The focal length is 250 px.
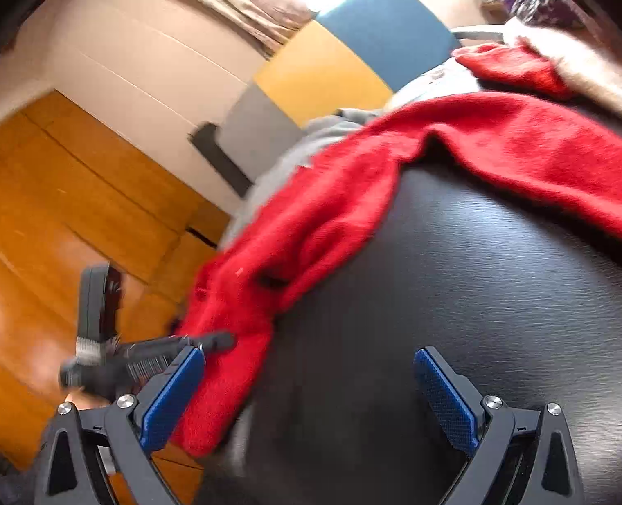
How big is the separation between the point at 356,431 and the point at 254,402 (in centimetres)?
12.1

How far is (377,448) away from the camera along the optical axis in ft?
0.33

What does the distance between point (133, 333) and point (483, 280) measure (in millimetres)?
1236

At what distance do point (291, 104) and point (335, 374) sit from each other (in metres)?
1.00

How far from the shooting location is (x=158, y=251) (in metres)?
1.17

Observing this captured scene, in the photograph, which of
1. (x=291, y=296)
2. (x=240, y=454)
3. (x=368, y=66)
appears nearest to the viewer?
(x=240, y=454)

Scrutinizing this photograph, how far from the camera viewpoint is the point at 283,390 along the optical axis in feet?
0.61

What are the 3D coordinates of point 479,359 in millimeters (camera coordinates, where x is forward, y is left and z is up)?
(95, -83, -50)

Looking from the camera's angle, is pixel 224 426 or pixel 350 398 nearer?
pixel 350 398

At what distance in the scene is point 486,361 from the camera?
9.2 cm

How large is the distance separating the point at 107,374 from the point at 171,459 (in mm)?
1039

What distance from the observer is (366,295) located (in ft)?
0.61

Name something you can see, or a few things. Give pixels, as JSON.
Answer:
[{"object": "wooden floor", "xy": [64, 215]}]

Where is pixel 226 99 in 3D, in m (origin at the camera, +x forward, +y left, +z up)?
(1.114, 0.441, 0.820)

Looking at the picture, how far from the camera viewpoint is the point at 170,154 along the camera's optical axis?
53.58 inches

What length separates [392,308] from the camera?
6.28 inches

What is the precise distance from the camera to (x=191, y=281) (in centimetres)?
123.3
